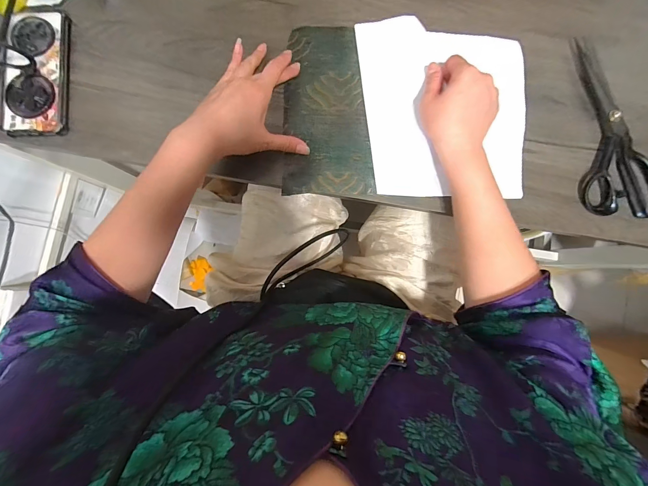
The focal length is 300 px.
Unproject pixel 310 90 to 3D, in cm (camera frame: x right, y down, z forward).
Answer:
(-1.8, -20.3, 40.4)

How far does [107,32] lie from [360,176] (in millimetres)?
390

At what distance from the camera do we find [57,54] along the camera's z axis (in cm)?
39.7

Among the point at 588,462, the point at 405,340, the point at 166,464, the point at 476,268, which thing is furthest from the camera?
the point at 476,268

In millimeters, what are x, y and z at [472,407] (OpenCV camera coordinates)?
(113, 125, 231)

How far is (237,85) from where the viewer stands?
0.341 meters

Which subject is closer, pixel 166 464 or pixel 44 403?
pixel 166 464

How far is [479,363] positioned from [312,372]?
0.148m

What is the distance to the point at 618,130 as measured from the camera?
393mm

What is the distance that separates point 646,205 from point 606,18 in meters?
0.259

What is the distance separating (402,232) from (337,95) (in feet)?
0.729

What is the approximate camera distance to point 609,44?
41.0 centimetres

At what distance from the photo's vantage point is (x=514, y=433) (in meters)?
0.212

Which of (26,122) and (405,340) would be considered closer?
(405,340)

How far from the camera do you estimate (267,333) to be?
10.85 inches

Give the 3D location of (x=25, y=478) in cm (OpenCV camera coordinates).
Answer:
(-15.7, 12.4, 16.0)

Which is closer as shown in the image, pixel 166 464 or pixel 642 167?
pixel 166 464

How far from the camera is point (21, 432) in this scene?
184mm

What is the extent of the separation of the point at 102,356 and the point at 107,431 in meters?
0.084

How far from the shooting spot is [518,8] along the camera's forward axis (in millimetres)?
419

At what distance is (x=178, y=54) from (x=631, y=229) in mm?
635

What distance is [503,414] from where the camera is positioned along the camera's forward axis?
0.738 feet

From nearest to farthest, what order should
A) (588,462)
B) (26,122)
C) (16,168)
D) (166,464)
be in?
(166,464)
(588,462)
(26,122)
(16,168)
